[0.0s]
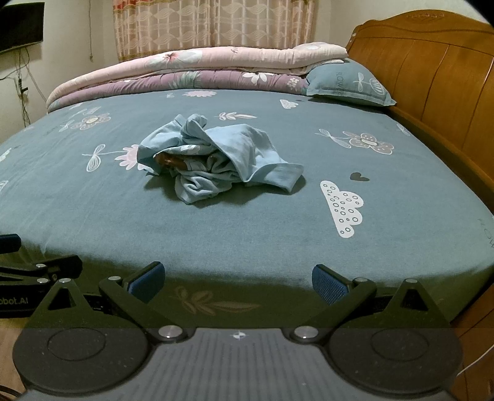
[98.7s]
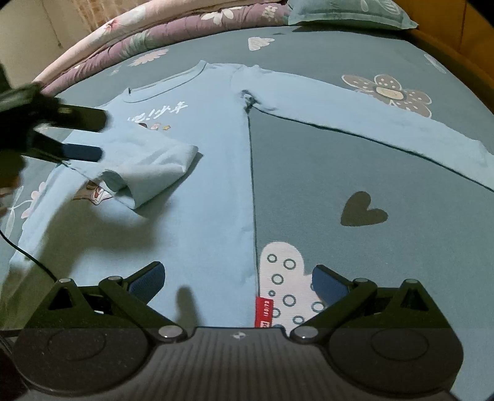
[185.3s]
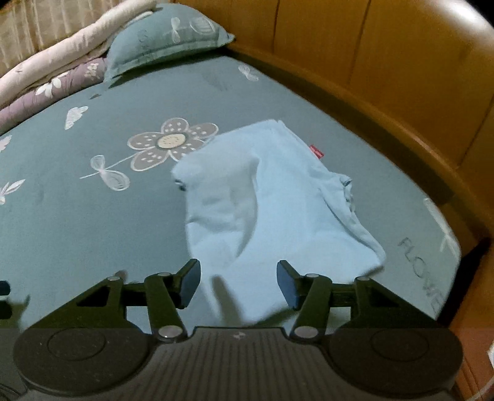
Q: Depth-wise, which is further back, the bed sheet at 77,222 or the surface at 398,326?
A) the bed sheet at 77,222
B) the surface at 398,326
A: A
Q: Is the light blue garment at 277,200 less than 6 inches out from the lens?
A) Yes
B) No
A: B
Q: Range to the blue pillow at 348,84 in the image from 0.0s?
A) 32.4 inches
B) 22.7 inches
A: A
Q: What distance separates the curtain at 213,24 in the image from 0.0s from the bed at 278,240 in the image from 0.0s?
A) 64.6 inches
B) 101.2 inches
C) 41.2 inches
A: B
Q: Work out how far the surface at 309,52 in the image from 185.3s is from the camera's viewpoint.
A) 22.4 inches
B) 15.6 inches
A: B
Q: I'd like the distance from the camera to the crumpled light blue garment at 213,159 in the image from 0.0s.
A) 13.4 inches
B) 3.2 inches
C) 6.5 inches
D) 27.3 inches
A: A
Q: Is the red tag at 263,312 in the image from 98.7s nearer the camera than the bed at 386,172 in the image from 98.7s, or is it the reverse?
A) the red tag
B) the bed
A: A
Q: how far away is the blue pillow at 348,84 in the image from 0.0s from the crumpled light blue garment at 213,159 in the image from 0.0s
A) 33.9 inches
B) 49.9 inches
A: A
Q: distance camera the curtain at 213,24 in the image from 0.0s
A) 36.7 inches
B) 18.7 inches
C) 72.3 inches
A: C
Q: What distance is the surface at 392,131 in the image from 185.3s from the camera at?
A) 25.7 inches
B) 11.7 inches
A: B
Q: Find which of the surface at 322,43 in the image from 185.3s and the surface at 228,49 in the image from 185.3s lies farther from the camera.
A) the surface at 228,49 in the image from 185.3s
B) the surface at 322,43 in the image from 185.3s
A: A
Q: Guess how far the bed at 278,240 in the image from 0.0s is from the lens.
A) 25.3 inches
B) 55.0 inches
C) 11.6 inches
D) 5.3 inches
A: C
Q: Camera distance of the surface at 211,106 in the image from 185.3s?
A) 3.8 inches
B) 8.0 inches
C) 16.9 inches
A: C
